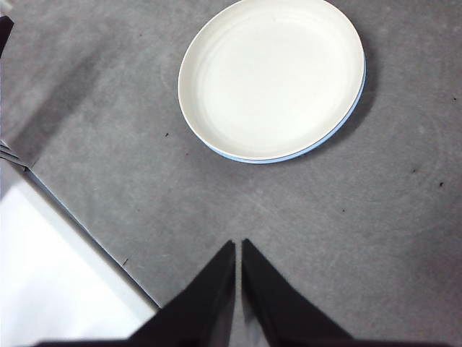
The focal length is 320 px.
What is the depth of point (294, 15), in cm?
38.5
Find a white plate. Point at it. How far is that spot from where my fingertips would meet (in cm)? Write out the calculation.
Where the fingertips would meet: at (239, 250), depth ≈ 12.3 cm
White plate: at (271, 77), depth ≈ 37.9 cm
Forward = object depth - fingertip depth = 37.9 - 12.3 = 25.6 cm
Right of the fingertips ≈ 4.0 cm
Down from the fingertips ≈ -14.0 cm
Distance = √(forward² + right² + down²) = √(25.6² + 4.0² + (-14.0)²) = 29.5 cm
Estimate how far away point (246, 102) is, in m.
0.378
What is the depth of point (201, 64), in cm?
40.0
